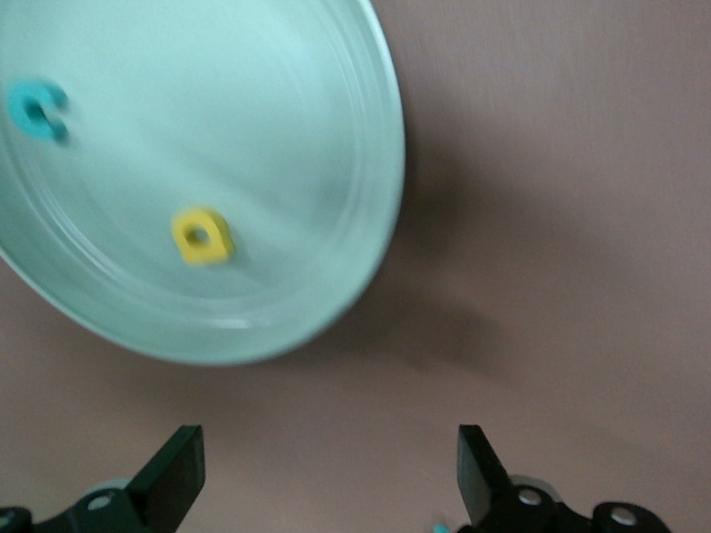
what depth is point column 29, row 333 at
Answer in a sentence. The camera depth at point column 29, row 333 is 25.4 centimetres.
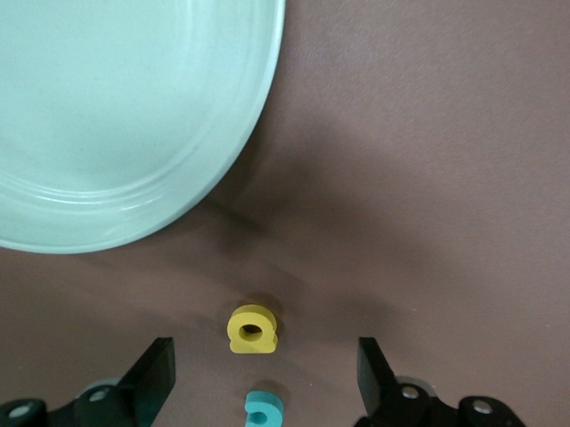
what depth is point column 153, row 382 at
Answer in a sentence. The camera depth at point column 153, row 382 is 12.9 centimetres.
